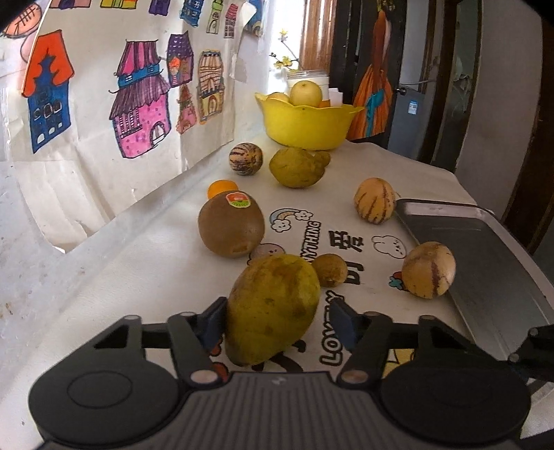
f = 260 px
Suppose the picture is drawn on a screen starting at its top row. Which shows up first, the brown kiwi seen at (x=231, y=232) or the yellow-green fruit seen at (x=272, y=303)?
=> the brown kiwi
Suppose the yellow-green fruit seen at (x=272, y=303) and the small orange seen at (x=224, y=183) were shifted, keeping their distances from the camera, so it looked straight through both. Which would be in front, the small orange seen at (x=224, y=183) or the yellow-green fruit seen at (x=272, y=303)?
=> the yellow-green fruit
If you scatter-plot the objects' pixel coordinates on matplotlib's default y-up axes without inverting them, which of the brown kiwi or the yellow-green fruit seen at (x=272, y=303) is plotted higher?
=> the yellow-green fruit
